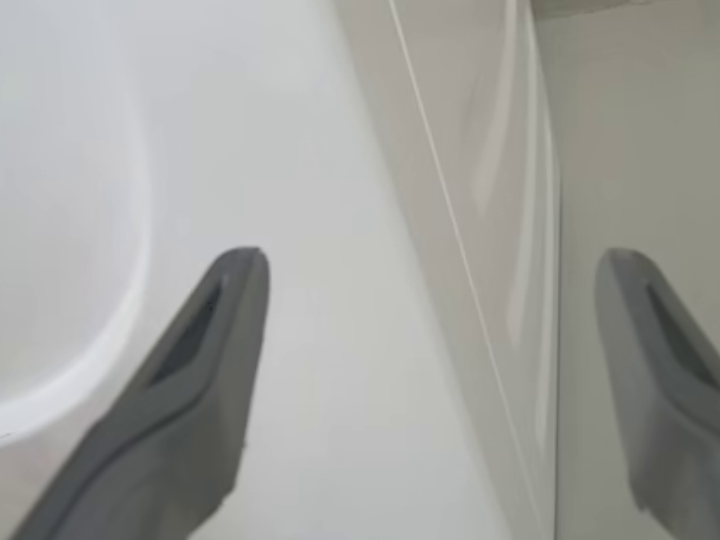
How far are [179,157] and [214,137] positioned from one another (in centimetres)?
1.6

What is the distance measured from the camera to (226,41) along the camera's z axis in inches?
8.64

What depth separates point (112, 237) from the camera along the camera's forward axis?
307 mm

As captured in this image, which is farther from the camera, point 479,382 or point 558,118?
point 558,118

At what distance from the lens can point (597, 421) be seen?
568mm

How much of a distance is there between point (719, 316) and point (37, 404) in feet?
1.51

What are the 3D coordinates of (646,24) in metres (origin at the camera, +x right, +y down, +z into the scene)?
(0.326, -0.275, 0.885)

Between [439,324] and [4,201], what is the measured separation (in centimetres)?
16.9

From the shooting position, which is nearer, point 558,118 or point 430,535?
point 430,535

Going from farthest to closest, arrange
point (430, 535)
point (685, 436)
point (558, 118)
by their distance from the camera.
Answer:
point (558, 118)
point (430, 535)
point (685, 436)

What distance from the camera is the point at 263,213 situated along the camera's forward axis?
26.5 cm

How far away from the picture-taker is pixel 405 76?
10.25 inches

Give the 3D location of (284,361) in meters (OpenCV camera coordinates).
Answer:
(-0.028, 0.034, 0.318)

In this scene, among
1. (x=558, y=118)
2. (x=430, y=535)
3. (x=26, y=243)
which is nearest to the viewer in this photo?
(x=26, y=243)

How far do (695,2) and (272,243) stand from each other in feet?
2.60

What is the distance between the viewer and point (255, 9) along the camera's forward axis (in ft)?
0.69

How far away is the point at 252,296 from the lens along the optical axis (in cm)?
9.6

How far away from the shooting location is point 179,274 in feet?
0.96

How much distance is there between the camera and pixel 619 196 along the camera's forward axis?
71.1 cm

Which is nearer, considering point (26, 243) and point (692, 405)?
point (692, 405)

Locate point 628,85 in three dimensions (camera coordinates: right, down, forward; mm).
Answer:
(278, -188, 817)

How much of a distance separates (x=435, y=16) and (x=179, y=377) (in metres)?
0.24

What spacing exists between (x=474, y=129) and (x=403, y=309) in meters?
0.11
